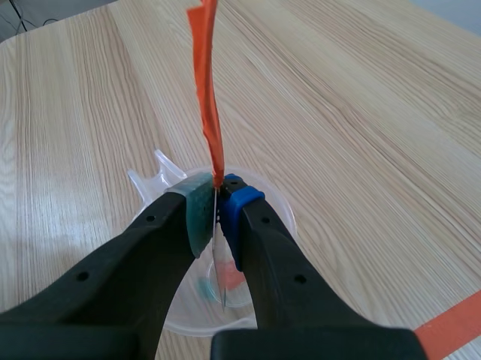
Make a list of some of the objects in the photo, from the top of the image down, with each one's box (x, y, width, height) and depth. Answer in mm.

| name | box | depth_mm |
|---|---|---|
| clear plastic pitcher | [128, 150, 168, 187] | 224 |
| red tape strip | [415, 291, 66, 69] | 196 |

